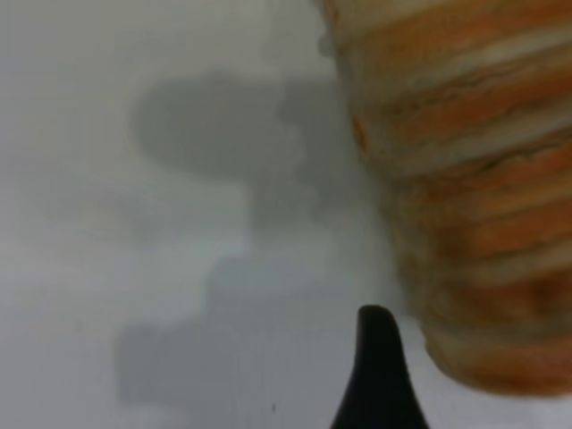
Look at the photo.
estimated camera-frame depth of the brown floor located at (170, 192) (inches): Not in the image.
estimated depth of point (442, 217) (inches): 6
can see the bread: True.
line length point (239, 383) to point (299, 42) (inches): 4
